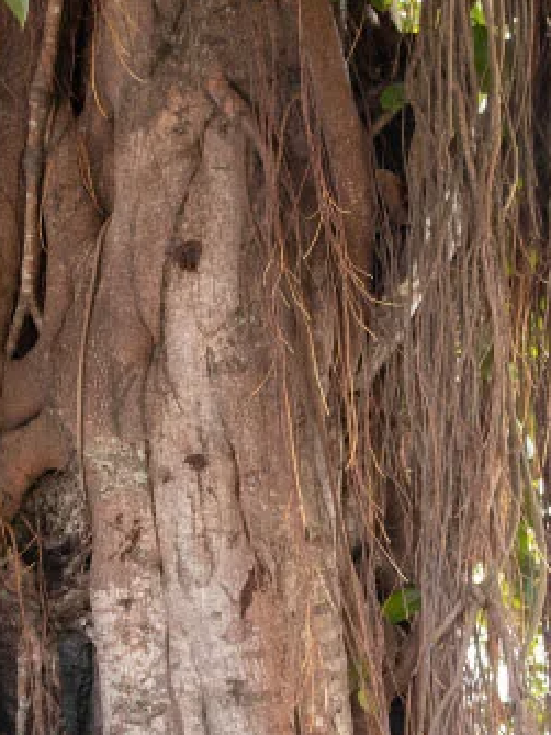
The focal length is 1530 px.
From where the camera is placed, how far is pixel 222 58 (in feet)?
10.7

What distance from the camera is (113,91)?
3.33 m

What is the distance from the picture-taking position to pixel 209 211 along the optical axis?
3.20m

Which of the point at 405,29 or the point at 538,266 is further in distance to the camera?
the point at 405,29

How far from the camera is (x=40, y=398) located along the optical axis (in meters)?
3.33

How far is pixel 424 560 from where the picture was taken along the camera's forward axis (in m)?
2.71

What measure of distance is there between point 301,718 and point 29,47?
1614 mm

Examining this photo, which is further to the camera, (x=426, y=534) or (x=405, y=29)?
(x=405, y=29)

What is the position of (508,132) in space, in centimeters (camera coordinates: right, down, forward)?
(43, -43, 294)

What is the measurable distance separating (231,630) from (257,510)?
256mm

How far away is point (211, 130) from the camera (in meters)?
3.21

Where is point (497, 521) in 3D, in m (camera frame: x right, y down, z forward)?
(0.39, 0.27, 2.69)

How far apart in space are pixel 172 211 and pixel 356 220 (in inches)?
15.0

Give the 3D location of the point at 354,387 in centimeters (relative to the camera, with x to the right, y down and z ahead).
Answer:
(17, 4, 325)

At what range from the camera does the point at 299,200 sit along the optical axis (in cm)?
323

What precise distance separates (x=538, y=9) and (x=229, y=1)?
64 centimetres

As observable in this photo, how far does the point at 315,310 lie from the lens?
320 cm

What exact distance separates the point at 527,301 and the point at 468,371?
32cm

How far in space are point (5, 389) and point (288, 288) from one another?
69cm

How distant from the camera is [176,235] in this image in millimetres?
3204

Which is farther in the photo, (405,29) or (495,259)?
(405,29)
